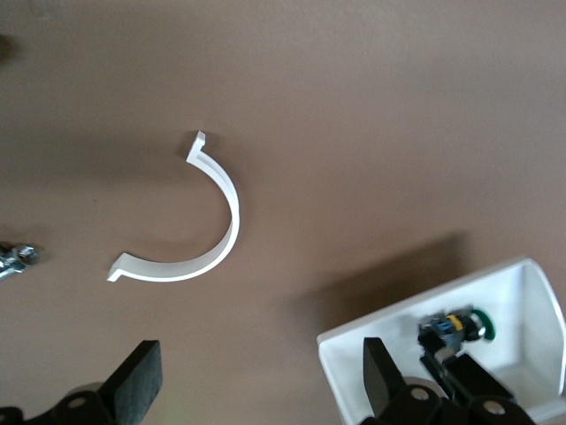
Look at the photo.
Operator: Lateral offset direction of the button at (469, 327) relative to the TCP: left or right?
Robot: Right
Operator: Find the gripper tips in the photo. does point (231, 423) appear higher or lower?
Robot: Lower
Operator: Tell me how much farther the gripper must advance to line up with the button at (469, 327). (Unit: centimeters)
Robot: 24.6 centimeters
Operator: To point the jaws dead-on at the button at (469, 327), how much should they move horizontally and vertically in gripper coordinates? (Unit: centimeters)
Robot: 23.5 centimeters right, 9.6 centimeters down
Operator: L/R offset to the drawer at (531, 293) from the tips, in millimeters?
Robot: 303 millimeters right
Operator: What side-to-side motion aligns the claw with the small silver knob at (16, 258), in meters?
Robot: 0.272 meters left
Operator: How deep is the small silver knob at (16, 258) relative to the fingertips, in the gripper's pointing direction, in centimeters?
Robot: 19.1 centimeters
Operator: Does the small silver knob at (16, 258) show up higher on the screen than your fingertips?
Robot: Yes
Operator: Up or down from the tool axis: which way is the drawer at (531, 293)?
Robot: Down
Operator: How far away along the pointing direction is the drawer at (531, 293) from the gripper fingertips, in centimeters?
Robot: 23.8 centimeters
